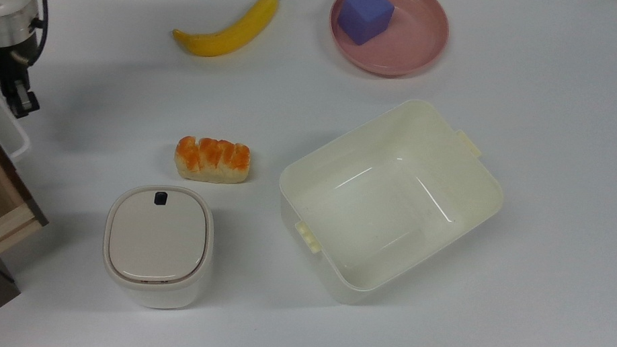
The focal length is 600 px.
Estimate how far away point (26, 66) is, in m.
0.707
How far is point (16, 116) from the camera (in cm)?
81.2
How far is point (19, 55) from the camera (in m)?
0.686
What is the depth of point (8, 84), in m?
0.721
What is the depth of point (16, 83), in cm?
72.0
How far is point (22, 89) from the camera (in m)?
0.725
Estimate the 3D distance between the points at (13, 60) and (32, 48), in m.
0.028
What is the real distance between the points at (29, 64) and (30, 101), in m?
0.048
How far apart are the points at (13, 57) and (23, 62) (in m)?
0.018
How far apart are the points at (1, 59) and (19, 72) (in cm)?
3.3
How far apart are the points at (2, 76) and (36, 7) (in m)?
0.117
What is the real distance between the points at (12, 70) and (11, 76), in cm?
1.1
